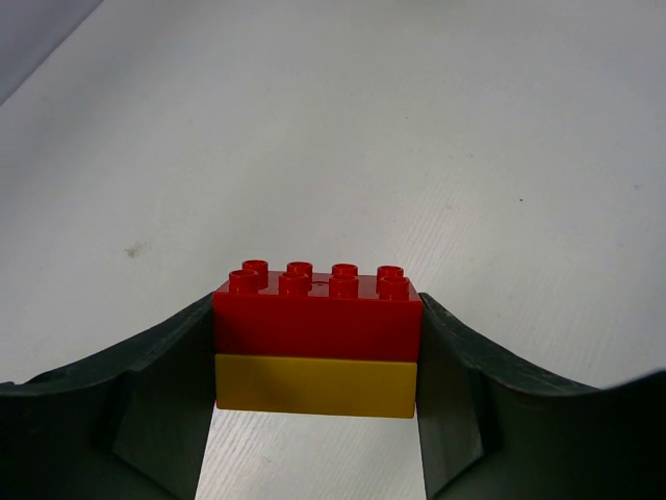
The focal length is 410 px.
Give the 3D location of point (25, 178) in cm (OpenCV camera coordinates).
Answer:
(-30.5, -7.8, 40.4)

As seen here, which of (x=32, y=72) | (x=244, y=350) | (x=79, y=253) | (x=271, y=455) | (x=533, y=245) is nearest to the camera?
(x=244, y=350)

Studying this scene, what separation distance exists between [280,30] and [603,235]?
0.369 metres

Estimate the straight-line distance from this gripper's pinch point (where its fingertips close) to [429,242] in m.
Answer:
0.199

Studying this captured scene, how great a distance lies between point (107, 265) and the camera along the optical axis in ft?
1.169

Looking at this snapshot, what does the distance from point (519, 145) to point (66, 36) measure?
0.527 metres

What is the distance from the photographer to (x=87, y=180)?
393mm

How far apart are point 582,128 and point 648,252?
0.118 metres

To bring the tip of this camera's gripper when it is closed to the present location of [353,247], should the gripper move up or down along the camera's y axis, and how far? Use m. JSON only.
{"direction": "up", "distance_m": 0.024}

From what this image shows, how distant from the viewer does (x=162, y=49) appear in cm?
44.6

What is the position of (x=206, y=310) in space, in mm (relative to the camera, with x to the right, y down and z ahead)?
(-37, 16, 123)

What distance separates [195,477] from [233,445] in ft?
0.633

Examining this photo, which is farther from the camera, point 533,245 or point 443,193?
point 443,193

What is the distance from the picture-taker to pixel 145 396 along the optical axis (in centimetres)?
8.2

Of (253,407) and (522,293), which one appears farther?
(522,293)

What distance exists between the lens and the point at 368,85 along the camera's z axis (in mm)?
392

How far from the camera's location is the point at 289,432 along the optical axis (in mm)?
289

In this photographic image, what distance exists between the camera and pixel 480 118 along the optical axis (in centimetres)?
36.3

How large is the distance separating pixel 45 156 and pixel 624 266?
535 mm

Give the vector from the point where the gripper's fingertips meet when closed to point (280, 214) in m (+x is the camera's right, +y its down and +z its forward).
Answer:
(-0.036, -0.054, 0.204)

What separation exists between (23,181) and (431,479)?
466mm

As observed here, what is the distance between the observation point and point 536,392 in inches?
2.37

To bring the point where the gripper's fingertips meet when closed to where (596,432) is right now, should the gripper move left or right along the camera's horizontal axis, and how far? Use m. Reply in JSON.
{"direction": "right", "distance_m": 0.037}

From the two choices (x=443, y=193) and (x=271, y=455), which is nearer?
(x=271, y=455)

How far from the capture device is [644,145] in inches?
13.16

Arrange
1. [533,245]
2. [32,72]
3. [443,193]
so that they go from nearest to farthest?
[533,245] < [443,193] < [32,72]

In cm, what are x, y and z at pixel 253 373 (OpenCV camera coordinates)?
(-2.4, 3.7, 12.8)
